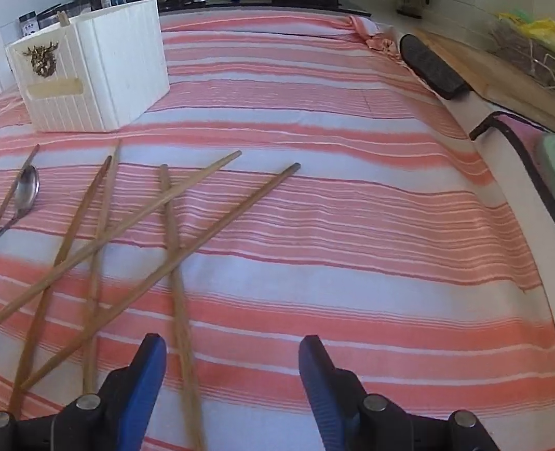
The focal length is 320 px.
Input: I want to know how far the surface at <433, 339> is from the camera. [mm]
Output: About 148 mm.
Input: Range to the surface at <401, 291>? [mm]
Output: About 169 mm.
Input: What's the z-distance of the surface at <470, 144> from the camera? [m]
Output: About 0.287 m.
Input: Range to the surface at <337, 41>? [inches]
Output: About 21.6 in.
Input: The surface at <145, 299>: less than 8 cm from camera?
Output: No.
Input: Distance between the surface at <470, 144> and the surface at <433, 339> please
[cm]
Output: About 23.5 cm.
